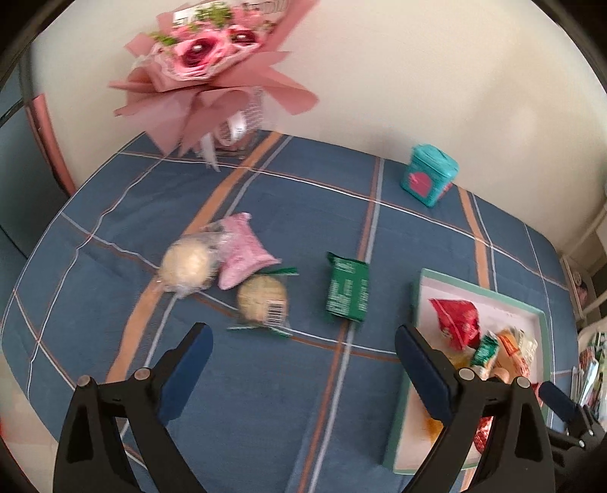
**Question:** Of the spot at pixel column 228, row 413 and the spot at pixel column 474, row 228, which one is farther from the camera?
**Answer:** spot at pixel column 474, row 228

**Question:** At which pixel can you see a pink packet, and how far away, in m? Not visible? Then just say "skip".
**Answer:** column 240, row 255, 0.234 m

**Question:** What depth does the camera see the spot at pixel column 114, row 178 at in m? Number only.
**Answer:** 0.359

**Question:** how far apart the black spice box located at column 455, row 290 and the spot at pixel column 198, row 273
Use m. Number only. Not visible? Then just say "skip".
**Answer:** skip

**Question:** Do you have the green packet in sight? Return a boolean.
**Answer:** True

